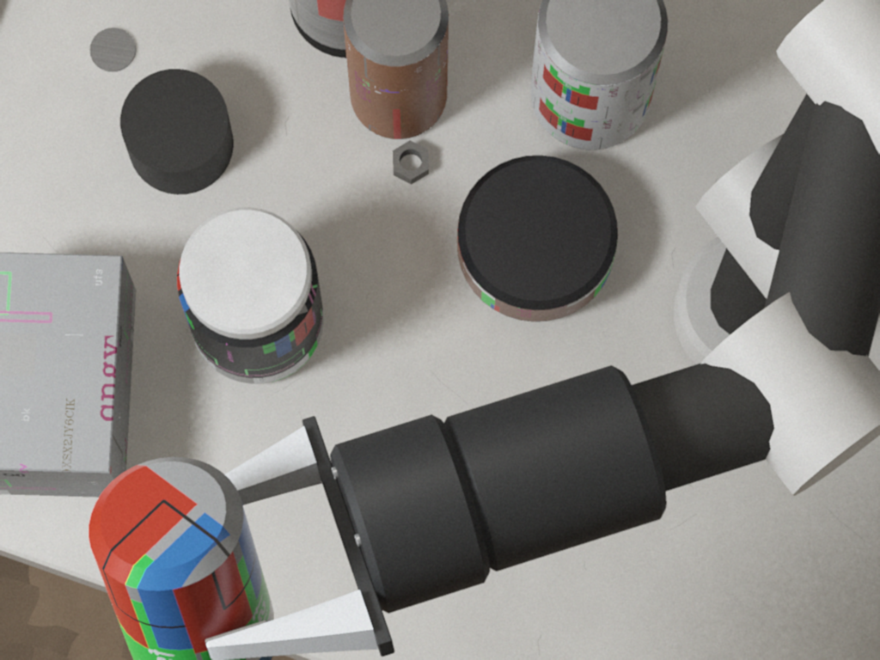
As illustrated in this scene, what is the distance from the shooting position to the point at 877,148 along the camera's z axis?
1.181 meters

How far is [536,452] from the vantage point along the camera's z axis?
1.165m

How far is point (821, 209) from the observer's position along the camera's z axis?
1.186m

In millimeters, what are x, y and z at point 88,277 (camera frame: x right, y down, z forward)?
(-180, -27, 1497)

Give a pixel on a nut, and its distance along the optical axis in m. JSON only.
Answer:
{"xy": [410, 150], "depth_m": 1.583}

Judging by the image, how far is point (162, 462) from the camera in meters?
1.155

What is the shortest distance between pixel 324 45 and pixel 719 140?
22.1 centimetres

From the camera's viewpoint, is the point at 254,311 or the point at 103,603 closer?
the point at 254,311

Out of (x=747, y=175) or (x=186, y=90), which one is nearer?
(x=747, y=175)

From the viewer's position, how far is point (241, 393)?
5.115ft

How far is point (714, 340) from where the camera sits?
1531mm

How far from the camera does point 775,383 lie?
118.1cm

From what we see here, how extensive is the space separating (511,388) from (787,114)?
21.5 centimetres

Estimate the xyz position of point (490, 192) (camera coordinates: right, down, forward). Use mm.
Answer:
(27, -73, 1549)

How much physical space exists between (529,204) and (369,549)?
0.427 m

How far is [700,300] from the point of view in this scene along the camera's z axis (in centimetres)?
153.5

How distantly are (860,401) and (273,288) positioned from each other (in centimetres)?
38.0

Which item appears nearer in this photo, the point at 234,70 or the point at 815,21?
the point at 815,21
